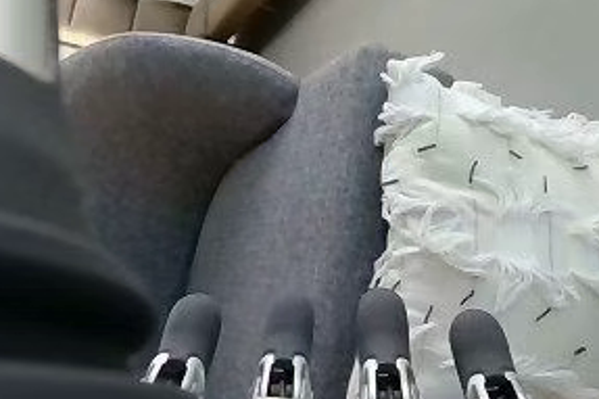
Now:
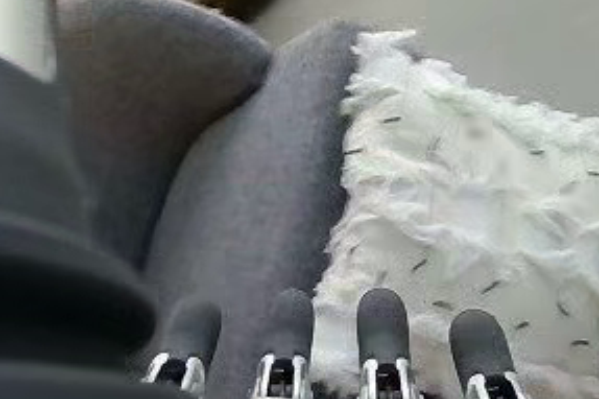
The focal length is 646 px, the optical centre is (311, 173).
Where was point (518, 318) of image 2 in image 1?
[574, 344]
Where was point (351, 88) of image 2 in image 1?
[384, 117]
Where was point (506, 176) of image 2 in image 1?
[551, 196]
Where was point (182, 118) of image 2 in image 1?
[214, 152]
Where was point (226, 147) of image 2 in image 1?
[260, 180]
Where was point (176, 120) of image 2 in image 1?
[208, 155]
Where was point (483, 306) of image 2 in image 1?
[538, 332]
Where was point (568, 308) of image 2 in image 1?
out of view
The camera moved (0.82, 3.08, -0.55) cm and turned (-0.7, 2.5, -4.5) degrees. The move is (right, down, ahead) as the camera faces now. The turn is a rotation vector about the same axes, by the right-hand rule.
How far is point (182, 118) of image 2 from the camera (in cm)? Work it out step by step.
In image 1: (214, 152)
Lens distortion: small
With the camera's turn undone = (214, 152) rotated by (0.7, -2.5, 4.5) degrees = (187, 135)
Disparity in y = 135 - 118 = 17 px
Pixels from centre = 135 - 173 = -38 px
Depth = (focal length × move down - pixels from centre × move ahead) / disparity = (646 × 3.08 - (-38) × (-0.55)) / 17 = (1989.68 - 20.9) / 17 = 1968.78 / 17 = 115.8 cm
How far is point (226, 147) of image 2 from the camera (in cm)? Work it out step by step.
In image 1: (260, 180)
Lens distortion: small
With the camera's turn undone = (260, 180) rotated by (0.7, -2.5, 4.5) degrees = (231, 167)
Disparity in y = 167 - 147 = 20 px
Pixels from centre = 167 - 173 = -6 px
Depth = (focal length × move down - pixels from centre × move ahead) / disparity = (646 × 3.08 - (-6) × (-0.55)) / 20 = (1989.68 - 3.3) / 20 = 1986.38 / 20 = 99.3 cm
